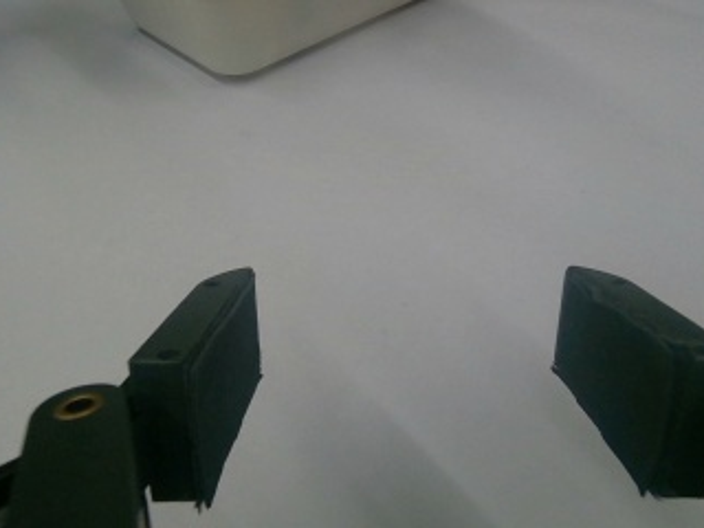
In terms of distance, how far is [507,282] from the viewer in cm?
17.7

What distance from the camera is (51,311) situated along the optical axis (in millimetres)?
179

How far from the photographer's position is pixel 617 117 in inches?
9.51

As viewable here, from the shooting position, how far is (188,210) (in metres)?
0.211

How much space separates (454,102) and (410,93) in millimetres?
25

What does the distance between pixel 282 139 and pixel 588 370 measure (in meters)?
0.192

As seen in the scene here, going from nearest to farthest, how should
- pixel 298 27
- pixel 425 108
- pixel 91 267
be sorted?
pixel 91 267 → pixel 425 108 → pixel 298 27

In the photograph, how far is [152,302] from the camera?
17.9 centimetres

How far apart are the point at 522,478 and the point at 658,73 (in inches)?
9.98

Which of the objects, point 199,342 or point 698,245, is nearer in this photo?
point 199,342

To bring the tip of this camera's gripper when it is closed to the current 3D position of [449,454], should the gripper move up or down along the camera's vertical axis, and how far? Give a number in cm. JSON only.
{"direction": "down", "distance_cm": 4.9}

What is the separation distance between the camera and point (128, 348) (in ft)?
0.547

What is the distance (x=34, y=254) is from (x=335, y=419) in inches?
5.68

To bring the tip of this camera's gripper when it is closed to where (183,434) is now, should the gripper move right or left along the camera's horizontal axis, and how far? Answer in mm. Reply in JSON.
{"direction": "left", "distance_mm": 36}

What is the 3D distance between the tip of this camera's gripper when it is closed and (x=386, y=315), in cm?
5.9

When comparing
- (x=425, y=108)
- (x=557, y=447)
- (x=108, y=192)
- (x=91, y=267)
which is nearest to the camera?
(x=557, y=447)

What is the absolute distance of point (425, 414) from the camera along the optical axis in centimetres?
14.6

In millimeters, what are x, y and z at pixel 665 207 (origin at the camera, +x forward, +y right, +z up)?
(198, 133, 24)

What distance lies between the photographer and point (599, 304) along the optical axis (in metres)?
0.082

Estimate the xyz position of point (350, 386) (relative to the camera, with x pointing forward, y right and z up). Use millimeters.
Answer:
(153, 0, -39)

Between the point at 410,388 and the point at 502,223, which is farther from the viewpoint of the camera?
the point at 502,223

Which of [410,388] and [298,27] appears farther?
[298,27]

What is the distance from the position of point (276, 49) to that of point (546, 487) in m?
0.266

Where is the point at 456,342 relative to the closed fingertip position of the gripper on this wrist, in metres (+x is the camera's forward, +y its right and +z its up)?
(0.050, 0.023, -0.020)

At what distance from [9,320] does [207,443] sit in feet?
0.486

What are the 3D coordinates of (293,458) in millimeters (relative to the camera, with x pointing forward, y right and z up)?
(140, -17, -57)

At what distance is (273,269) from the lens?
18.6cm
